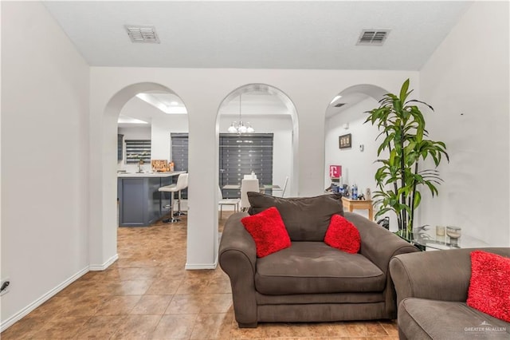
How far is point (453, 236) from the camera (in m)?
2.04
